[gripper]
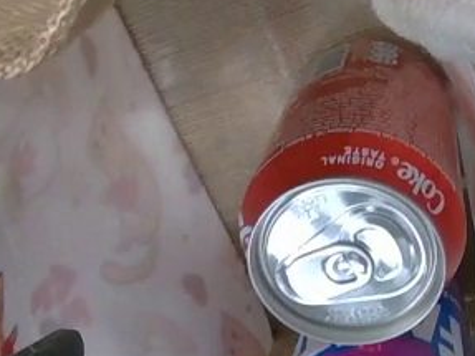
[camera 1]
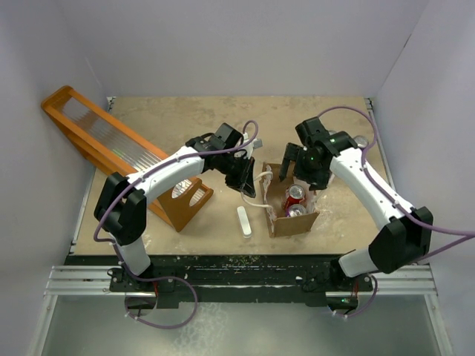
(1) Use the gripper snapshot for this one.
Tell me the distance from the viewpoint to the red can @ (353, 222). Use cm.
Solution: 16.8 centimeters
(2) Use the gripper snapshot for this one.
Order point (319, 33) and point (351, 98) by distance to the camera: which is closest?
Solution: point (351, 98)
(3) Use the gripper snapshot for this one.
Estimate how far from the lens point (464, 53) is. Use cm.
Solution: 10.3 centimeters
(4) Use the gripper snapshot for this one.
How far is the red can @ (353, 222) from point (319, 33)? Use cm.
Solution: 11.6 centimeters
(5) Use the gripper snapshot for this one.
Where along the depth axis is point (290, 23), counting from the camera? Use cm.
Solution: 26.3 centimeters
